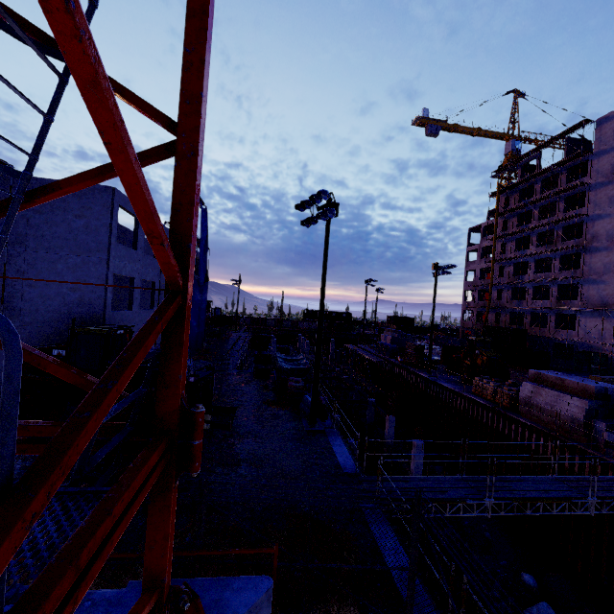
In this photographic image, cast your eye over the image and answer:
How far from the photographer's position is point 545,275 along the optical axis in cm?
4453

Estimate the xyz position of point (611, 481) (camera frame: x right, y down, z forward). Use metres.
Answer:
(12.06, 6.89, 12.16)

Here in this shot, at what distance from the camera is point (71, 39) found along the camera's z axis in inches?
40.3

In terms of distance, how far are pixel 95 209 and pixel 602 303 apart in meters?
51.2

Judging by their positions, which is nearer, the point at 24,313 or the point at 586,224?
the point at 24,313

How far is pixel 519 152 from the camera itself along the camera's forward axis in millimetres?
66188

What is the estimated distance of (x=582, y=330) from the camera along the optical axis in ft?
127

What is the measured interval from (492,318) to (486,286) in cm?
623

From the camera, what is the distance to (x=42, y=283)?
16.6 metres

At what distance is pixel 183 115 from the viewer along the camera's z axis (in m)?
2.46

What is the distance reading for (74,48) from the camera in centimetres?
104

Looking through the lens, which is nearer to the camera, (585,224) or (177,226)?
(177,226)

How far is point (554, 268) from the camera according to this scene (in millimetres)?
43000

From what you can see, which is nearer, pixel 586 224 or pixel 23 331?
pixel 23 331

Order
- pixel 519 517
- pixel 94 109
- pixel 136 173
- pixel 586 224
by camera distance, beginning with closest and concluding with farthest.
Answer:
pixel 94 109 → pixel 136 173 → pixel 519 517 → pixel 586 224

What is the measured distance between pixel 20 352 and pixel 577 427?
21891 millimetres

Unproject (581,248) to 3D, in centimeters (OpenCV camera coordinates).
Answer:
(3531, -746, 3944)

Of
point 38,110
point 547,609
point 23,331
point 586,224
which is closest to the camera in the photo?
point 38,110

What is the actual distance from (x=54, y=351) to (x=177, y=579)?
45.5ft

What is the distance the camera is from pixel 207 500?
5.58 meters

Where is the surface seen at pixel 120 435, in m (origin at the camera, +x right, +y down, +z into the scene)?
(-1.35, 0.93, 2.23)

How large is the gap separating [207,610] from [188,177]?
4.79 metres

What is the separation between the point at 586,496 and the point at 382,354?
31.7 meters
